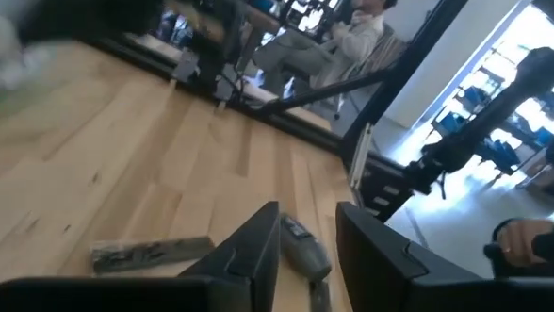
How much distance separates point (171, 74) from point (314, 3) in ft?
6.310

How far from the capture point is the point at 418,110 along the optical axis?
3.976m

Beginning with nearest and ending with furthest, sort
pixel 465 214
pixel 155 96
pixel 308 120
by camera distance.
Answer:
pixel 155 96, pixel 308 120, pixel 465 214

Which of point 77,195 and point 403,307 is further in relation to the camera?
point 77,195

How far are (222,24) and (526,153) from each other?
478.9 cm

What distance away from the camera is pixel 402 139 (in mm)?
3674

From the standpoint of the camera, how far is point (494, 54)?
366.1cm

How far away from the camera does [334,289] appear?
40.5 centimetres

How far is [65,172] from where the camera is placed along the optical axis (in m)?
0.353

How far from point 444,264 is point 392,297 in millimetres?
13

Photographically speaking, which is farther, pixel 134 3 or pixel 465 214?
pixel 465 214

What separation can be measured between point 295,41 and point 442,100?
2.639 m

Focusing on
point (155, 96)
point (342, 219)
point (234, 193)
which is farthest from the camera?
point (155, 96)

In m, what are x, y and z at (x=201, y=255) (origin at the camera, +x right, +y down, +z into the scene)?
(-0.087, 0.115, 0.351)

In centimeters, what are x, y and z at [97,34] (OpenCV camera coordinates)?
(-11.7, -7.9, 20.0)

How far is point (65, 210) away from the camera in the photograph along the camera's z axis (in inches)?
12.55

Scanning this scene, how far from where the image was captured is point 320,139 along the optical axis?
73.0cm

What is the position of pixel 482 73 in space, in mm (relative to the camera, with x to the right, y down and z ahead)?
(2584, -1041, 3734)

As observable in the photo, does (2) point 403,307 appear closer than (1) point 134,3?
Yes

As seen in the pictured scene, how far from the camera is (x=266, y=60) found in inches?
91.49

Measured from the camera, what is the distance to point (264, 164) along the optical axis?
1.842ft

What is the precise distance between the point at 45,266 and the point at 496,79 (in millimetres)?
4633

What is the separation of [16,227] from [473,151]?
81.1 cm
